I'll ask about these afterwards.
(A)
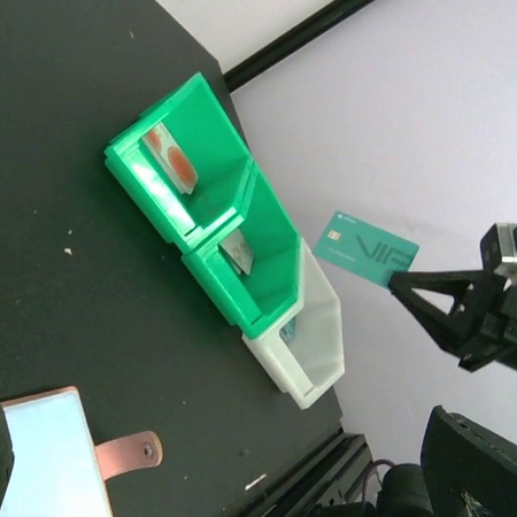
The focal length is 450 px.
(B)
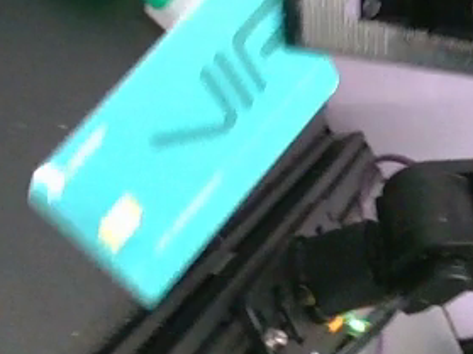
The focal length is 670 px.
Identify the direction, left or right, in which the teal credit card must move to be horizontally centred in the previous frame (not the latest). left
